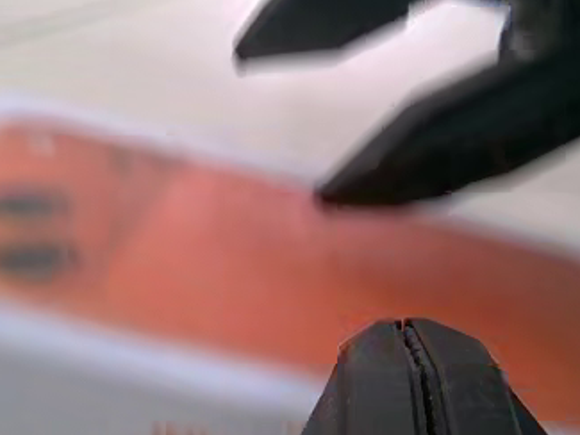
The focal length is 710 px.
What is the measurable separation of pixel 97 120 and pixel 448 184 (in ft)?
0.31

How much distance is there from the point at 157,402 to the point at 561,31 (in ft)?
0.39

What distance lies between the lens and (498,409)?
6.7 centimetres

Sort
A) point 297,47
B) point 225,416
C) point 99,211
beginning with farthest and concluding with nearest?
point 297,47 → point 99,211 → point 225,416

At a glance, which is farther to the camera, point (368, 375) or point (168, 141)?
point (168, 141)

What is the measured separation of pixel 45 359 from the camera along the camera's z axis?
0.389ft

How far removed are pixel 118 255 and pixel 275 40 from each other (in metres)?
0.09

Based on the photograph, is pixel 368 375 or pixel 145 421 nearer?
pixel 368 375

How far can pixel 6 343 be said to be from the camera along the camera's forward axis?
11.9cm

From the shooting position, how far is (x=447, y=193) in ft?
0.49

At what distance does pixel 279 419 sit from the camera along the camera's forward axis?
0.380 ft

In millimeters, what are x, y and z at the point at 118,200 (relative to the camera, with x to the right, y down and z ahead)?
(-38, -3, 160)

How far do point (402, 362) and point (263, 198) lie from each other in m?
0.10

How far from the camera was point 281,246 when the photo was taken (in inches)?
6.10

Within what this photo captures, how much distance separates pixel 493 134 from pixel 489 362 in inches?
2.96

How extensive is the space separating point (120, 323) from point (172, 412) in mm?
19

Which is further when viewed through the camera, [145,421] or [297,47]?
[297,47]

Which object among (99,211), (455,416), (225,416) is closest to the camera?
(455,416)

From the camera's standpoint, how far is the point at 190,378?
4.59 inches

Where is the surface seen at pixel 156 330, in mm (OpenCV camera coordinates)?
(-23, 20, 124)

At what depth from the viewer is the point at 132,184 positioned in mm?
167

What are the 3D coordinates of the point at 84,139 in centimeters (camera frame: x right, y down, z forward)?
(-5.1, -1.9, 18.0)

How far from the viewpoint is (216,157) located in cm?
18.4
